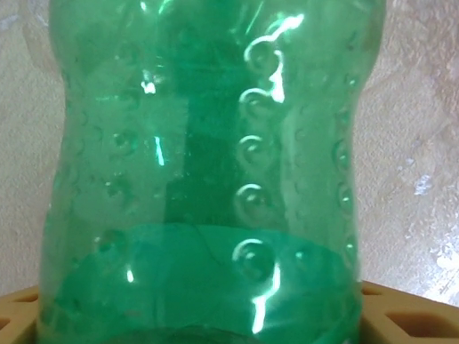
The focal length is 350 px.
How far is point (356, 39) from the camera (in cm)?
10.1
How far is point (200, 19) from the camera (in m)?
0.08
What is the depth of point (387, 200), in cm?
10.3
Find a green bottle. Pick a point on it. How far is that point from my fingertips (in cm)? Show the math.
Where the fingertips would meet: at (194, 291), depth ~ 9.4 cm
Green bottle: at (199, 260), depth ~ 5.6 cm
Forward = object depth - fingertip depth = 5.6 - 9.4 = -3.8 cm
Right of the fingertips ~ 0.1 cm
Down from the fingertips ~ -1.9 cm
Distance = sqrt(forward**2 + right**2 + down**2) = sqrt((-3.8)**2 + 0.1**2 + (-1.9)**2) = 4.2 cm
